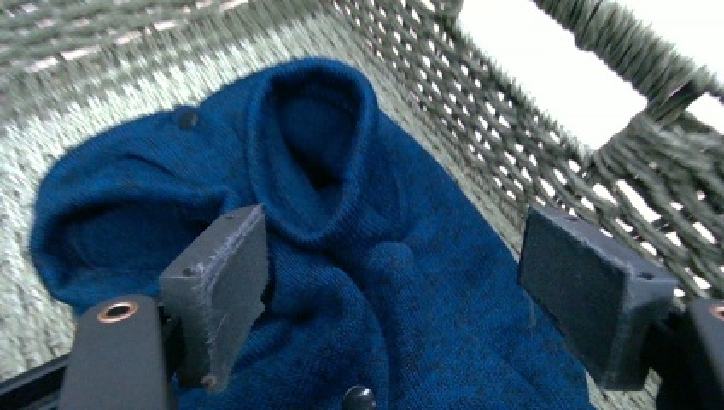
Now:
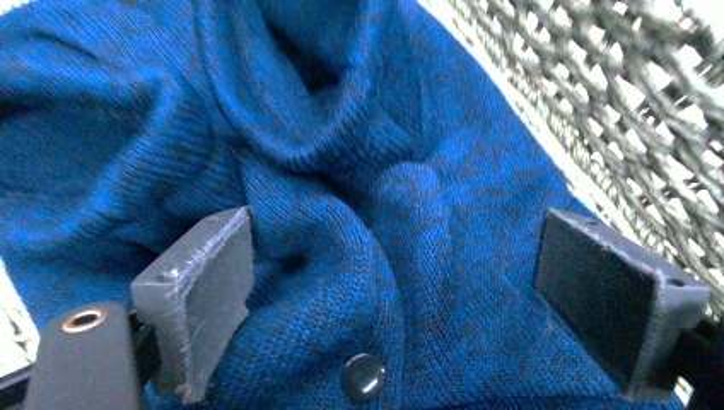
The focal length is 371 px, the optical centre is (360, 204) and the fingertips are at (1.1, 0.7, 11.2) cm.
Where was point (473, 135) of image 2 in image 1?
[439, 220]
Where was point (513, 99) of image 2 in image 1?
[470, 190]
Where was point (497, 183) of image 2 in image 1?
[459, 255]
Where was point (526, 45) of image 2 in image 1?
[476, 151]
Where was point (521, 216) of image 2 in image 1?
[478, 280]
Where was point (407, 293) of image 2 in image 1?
[390, 339]
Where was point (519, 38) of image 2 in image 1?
[471, 146]
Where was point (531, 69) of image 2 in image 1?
[482, 168]
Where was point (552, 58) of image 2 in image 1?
[494, 162]
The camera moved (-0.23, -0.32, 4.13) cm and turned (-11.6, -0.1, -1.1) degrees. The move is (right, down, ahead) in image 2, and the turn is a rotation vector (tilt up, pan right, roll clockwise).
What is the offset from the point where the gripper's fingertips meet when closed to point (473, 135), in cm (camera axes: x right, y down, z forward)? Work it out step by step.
Same point in image 1: (439, 220)
Lens distortion: small
With the camera's turn undone = (439, 220) rotated by (11.6, 0.1, 1.1) degrees = (441, 146)
Disparity in x = 441 − 473 = -32 px
Pixels from centre = 441 − 360 = 81 px
Depth = (focal length × move right − pixels from centre × move ahead) ÷ disparity = (371 × (-0.23) − 81 × 4.13) ÷ (-32) = (-85.33 − 334.53) ÷ (-32) = -419.86 ÷ (-32) = 13.1 cm
Right of the camera = (x − centre x) × depth ÷ focal length = (473 − 360) × 13.1 ÷ 371 = 4.0 cm
Down from the camera = (y − centre y) × depth ÷ focal length = (135 − 204) × 13.1 ÷ 371 = -2.4 cm
Offset = (right, down, depth) − fingertips = (4.0, -2.4, 13.1) − (1.1, 0.7, 11.2) = (2.9, -3.1, 1.9) cm
Is that point where the fingertips would close? no
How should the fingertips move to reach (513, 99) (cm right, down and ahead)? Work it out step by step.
Same point in image 1: (470, 190)
Lens distortion: small
With the camera's turn undone = (470, 190) rotated by (11.6, 0.1, 1.1) degrees = (475, 115)
Disparity in x = 475 − 513 = -38 px
Pixels from centre = 475 − 360 = 115 px
Depth = (focal length × move right − pixels from centre × move ahead) ÷ disparity = (371 × (-0.23) − 115 × 4.13) ÷ (-38) = (-85.33 − 474.95) ÷ (-38) = -560.28 ÷ (-38) = 14.7 cm
Right of the camera = (x − centre x) × depth ÷ focal length = (513 − 360) × 14.7 ÷ 371 = 6.1 cm
Down from the camera = (y − centre y) × depth ÷ focal length = (99 − 204) × 14.7 ÷ 371 = -4.2 cm
Offset = (right, down, depth) − fingertips = (6.1, -4.2, 14.7) − (1.1, 0.7, 11.2) = (5.0, -4.9, 3.5) cm
Is that point where the fingertips would close? no
